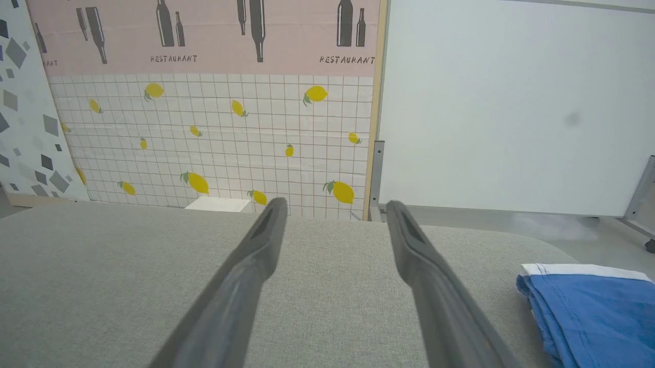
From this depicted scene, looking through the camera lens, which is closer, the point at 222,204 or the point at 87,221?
the point at 87,221

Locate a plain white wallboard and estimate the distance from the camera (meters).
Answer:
(511, 101), 0.907 meters

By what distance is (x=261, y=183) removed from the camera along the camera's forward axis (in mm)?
994

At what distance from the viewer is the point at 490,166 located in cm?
100.3

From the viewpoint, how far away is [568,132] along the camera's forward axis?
3.022ft

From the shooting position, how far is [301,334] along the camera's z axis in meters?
0.243

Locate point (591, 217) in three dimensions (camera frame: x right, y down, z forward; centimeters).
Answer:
(114.1, 15.5, 104.5)

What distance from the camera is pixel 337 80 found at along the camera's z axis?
2.703 ft

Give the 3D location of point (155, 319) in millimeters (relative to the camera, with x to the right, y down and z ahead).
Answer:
(-176, 141, 253)

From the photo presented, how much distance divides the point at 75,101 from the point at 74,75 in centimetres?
10.2

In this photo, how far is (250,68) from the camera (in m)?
0.840

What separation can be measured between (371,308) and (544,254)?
322 mm

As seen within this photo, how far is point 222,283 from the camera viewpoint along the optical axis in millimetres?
67

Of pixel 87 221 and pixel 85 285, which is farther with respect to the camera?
pixel 87 221

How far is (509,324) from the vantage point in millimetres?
257

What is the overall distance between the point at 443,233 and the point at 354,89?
0.569m

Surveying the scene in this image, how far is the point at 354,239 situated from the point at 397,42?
78.2 cm

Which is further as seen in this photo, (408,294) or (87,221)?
(87,221)
